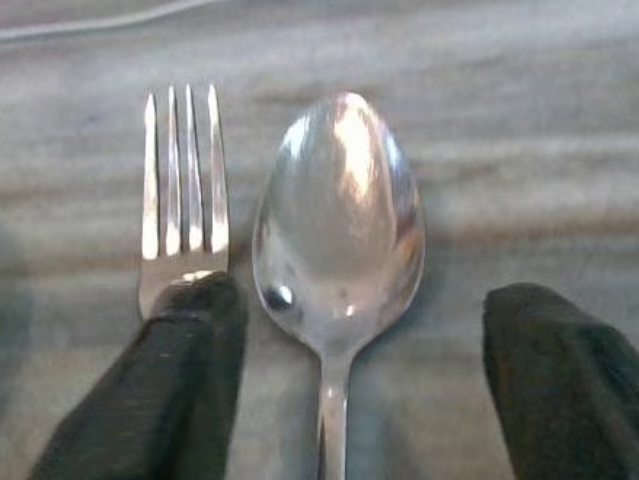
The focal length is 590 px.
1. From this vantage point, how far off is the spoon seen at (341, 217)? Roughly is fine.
5 inches
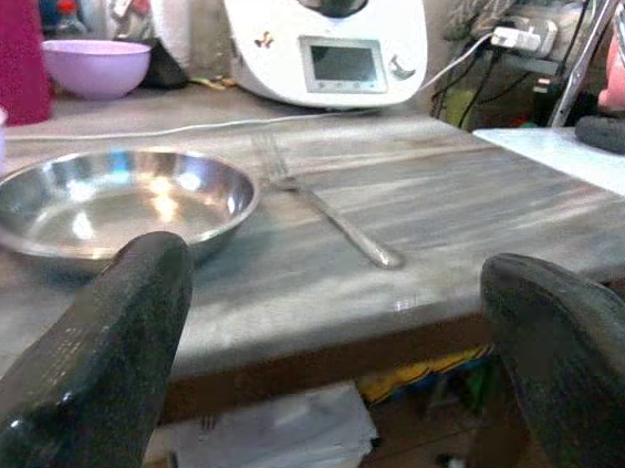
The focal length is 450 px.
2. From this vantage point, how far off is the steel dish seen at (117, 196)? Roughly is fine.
12 inches
